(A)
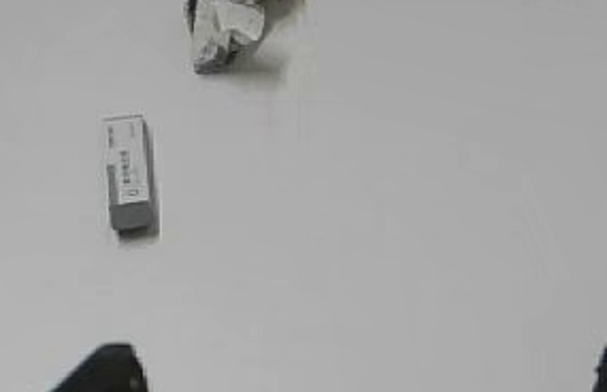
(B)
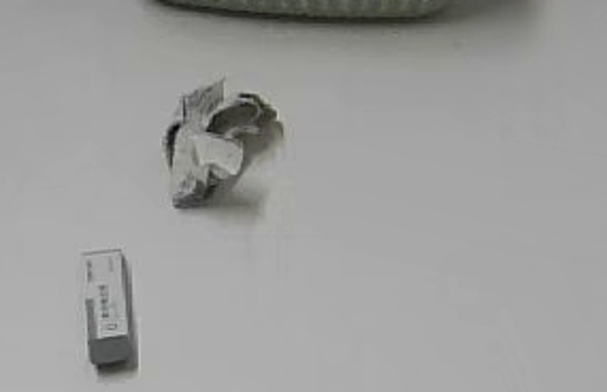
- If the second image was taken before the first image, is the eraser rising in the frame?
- yes
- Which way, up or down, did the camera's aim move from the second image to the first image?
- down
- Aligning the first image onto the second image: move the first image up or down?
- down
